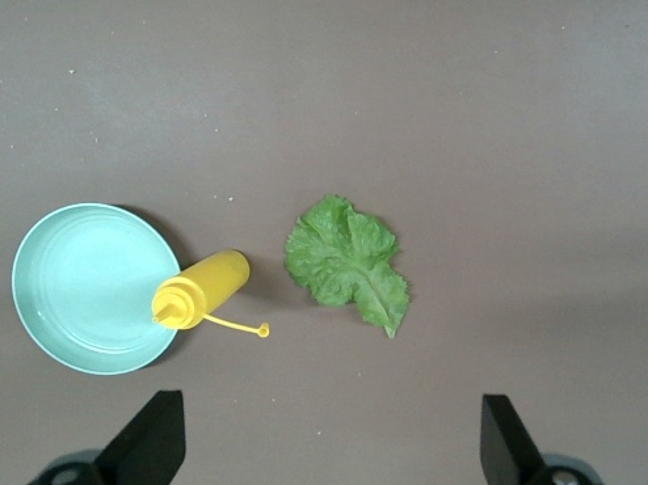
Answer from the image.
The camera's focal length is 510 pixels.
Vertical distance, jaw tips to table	402 millimetres
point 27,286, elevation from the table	19 millimetres
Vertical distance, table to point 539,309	0 millimetres
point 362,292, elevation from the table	17 millimetres
